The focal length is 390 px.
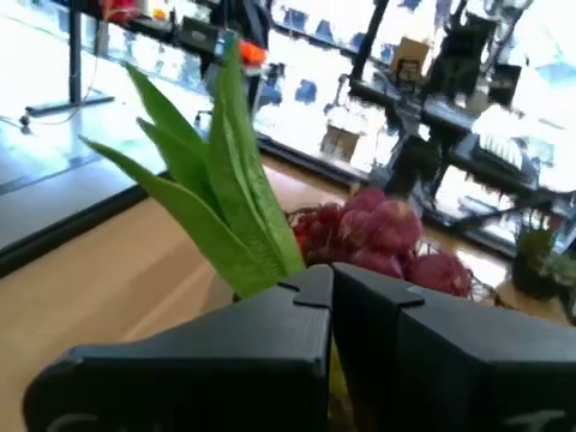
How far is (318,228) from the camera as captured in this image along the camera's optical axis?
1.450 feet

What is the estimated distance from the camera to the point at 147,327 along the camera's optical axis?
0.404 metres

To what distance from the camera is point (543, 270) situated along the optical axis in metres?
0.663

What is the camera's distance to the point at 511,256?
2.550ft

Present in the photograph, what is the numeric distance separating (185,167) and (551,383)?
229 mm

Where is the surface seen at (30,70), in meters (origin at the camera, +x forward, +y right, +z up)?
(2.950, -1.952, 1.106)

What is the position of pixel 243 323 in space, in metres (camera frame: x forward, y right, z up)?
(0.058, -0.007, -0.016)

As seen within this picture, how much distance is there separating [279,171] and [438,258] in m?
0.551

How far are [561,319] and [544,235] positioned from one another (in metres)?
0.149

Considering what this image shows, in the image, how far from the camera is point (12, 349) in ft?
1.118

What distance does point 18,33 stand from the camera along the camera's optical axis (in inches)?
115.59

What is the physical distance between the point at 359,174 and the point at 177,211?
690mm

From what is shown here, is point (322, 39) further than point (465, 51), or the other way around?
point (322, 39)

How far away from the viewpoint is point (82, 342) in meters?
0.367

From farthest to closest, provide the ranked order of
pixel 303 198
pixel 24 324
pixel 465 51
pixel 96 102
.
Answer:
1. pixel 96 102
2. pixel 303 198
3. pixel 465 51
4. pixel 24 324

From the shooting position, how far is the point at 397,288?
77 mm

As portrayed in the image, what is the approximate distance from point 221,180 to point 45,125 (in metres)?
2.805

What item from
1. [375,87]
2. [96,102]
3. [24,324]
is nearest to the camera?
[24,324]

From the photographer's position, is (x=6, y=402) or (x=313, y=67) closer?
(x=6, y=402)

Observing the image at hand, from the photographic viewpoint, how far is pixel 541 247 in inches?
26.87

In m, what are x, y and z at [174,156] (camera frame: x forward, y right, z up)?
(0.244, -0.071, 0.037)

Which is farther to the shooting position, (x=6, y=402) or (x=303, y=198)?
(x=303, y=198)

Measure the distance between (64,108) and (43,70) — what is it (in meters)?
0.459
